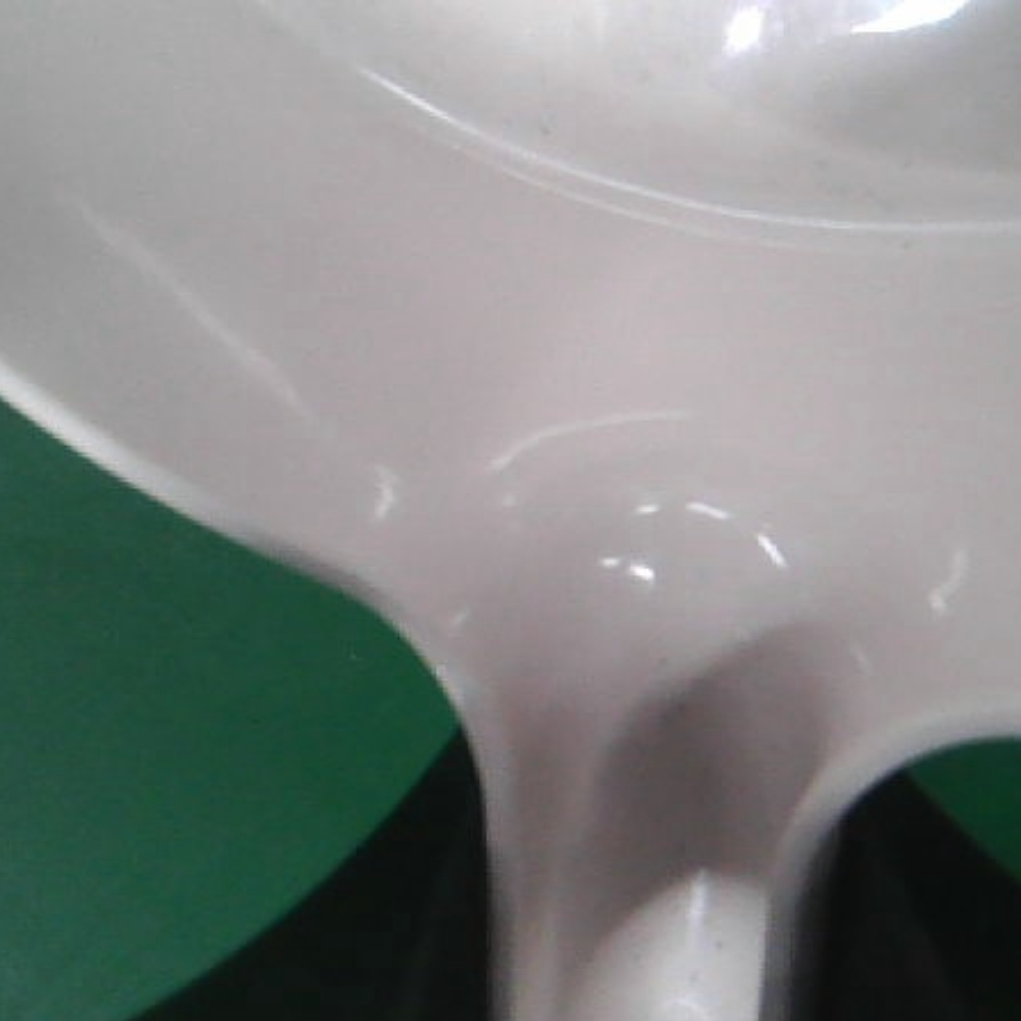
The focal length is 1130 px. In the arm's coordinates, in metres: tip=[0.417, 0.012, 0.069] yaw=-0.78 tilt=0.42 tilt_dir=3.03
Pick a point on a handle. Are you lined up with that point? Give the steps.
Handle: at (642, 962)
Where the gripper would land: (654, 780)
Gap right in the picture: about 0.006 m
Gap up in the picture: about -0.001 m
Picture right, in the arm's axes = (cos(yaw), sin(yaw)) = (cos(-0.78), sin(-0.78)) = (0.711, -0.703)
Picture up, in the arm's axes = (-sin(yaw), cos(yaw)) = (0.703, 0.711)
Move = gap right * picture right + gap up * picture up = 0.006 * (0.711, -0.703) + (-0.001) * (0.703, 0.711) = (0.004, -0.005) m
New position = tip + move = (0.417, 0.012) + (0.004, -0.005) = (0.421, 0.007) m
Distance to move = sqrt(0.004^2 + (-0.005)^2) = 0.006 m
Lined up (within 0.02 m)? 0.006 < 0.02, so yes
